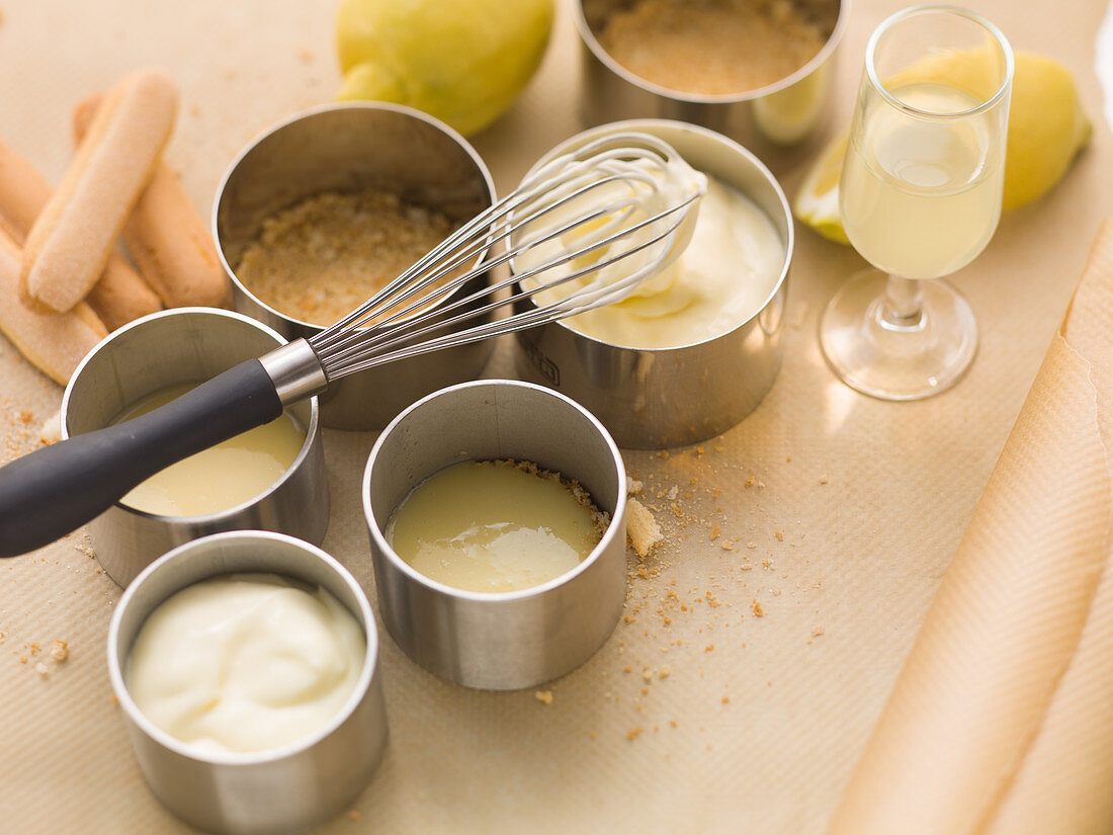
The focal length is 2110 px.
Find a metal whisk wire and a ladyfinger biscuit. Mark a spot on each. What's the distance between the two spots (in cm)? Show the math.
Metal whisk wire: pixel (523, 236), depth ≈ 63.3 cm
Ladyfinger biscuit: pixel (98, 190), depth ≈ 62.9 cm
Gap across the image ≈ 12.8 cm
Depth gap = 63.3 - 62.9 = 0.4 cm
Straight-line distance = sqrt(gap across the image^2 + depth gap^2) = sqrt(12.8^2 + 0.4^2) = 12.8 cm
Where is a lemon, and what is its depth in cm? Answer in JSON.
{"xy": [1028, 132], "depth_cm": 65.5}
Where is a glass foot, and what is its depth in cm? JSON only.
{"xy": [897, 338], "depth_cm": 65.5}
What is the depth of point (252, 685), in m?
0.543
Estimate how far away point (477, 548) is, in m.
0.587
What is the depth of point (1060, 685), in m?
0.549
